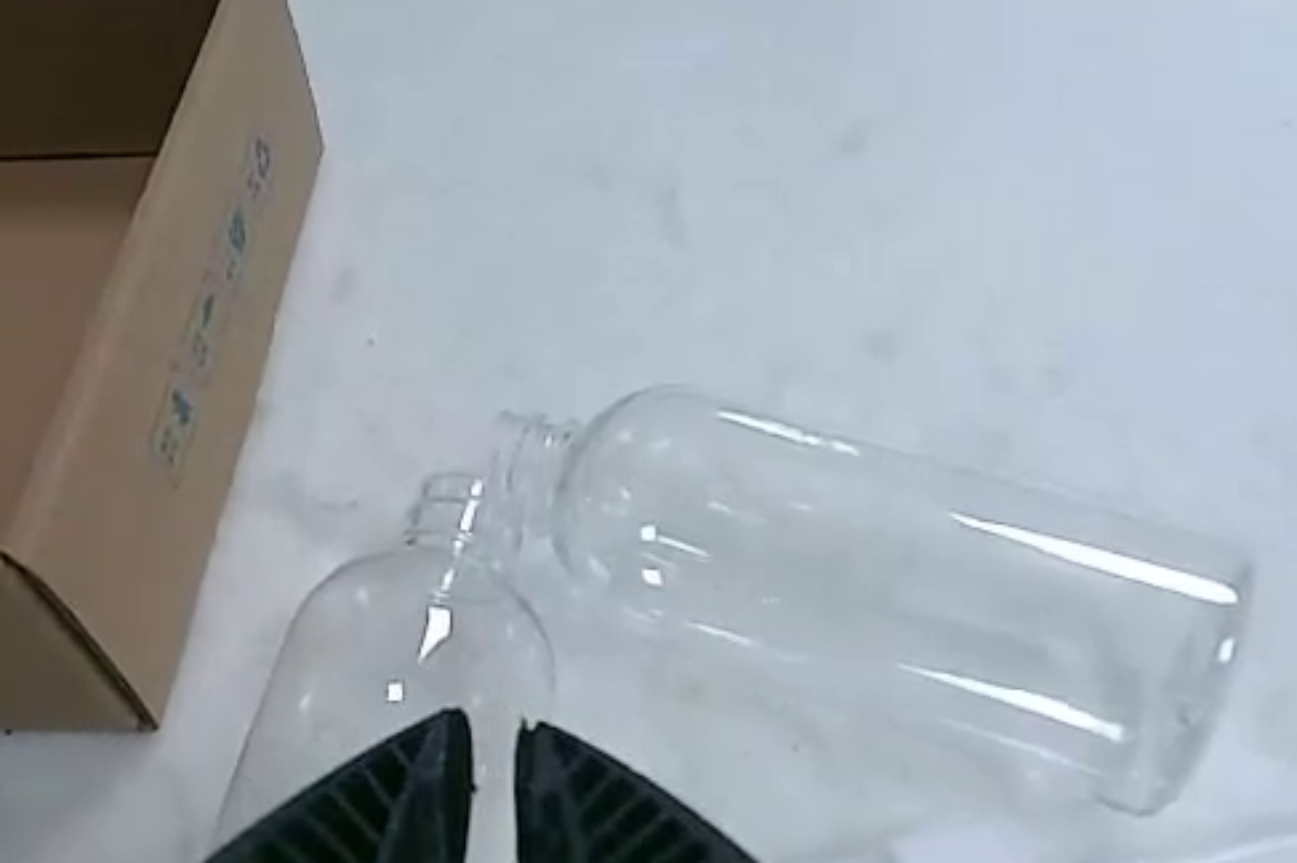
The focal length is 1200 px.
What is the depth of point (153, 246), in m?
0.20
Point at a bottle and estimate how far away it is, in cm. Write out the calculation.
Pixel: (1037, 624)
Opposite edges: (501, 453), (1221, 693)
Size in the image = √((1221 − 501)² + (693 − 453)²) = 759 px
Physical size ≈ 13.9 cm
Depth = focal length × physical size ÷ size in the image = 1200 × 13.9 ÷ 759 = 22.0 cm
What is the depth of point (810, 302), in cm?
27.3
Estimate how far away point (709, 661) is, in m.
0.21
